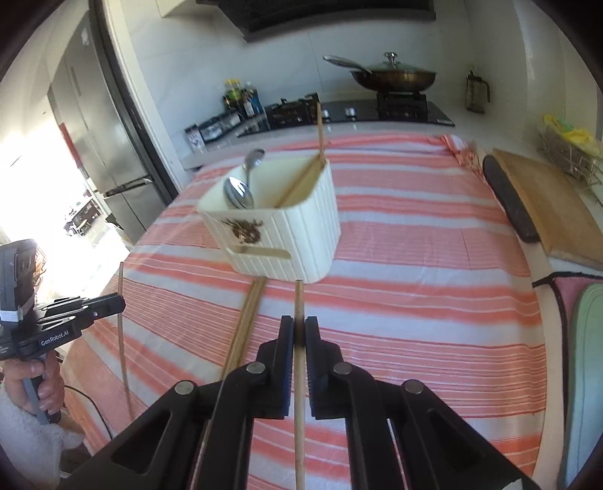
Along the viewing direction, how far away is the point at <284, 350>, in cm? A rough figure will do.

9 cm

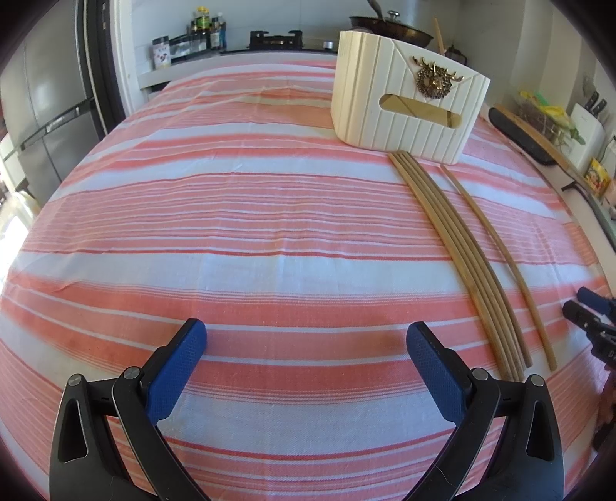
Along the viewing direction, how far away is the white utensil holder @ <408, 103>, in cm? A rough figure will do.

18 cm

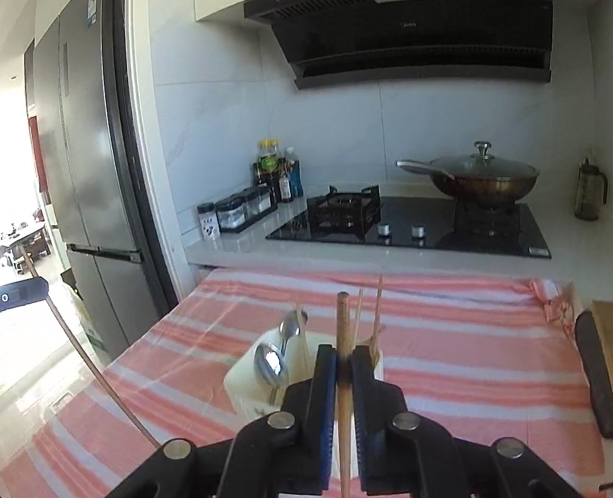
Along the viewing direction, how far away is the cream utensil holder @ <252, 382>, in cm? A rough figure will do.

38 cm

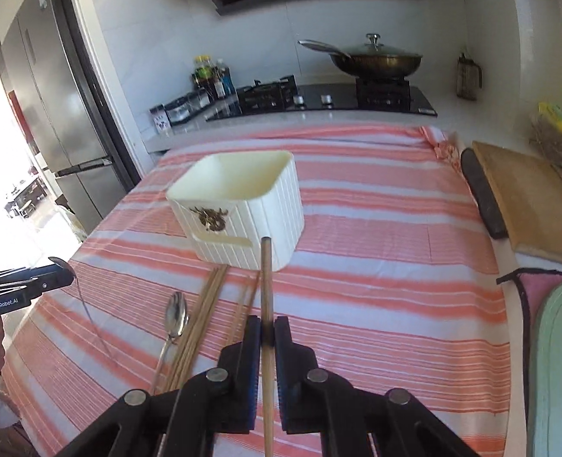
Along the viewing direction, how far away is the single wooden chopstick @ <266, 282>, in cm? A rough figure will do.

13 cm

